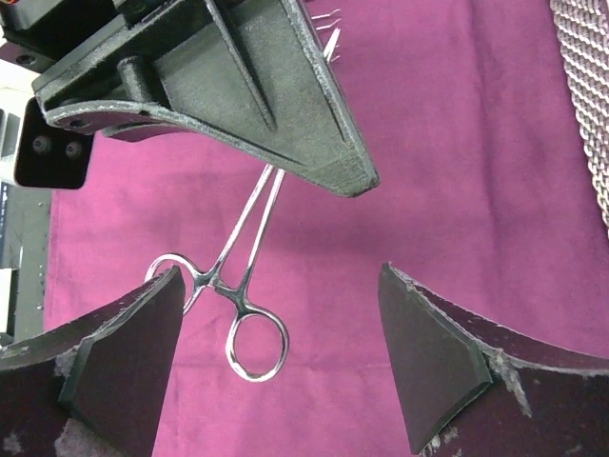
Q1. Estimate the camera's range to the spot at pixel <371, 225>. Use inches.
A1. 10.1 inches

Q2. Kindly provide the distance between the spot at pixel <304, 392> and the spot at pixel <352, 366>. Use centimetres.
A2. 3.4 centimetres

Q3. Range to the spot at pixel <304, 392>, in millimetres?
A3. 247 millimetres

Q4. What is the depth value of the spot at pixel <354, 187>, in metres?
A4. 0.131 metres

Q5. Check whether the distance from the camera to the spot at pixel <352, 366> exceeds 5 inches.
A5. yes

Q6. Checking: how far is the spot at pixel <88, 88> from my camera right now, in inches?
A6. 5.8 inches

